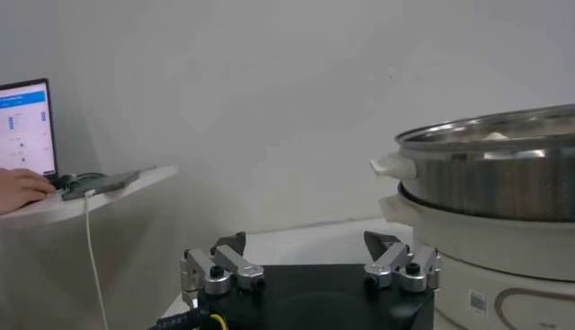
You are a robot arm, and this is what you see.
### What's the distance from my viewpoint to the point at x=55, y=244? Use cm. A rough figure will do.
About 85 cm

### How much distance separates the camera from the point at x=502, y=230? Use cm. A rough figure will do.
About 27 cm

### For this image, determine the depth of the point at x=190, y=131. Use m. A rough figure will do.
About 0.74 m

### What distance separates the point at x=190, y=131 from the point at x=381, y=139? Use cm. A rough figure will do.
About 47 cm

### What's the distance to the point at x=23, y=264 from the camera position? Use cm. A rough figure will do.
About 87 cm

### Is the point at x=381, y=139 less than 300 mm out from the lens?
No

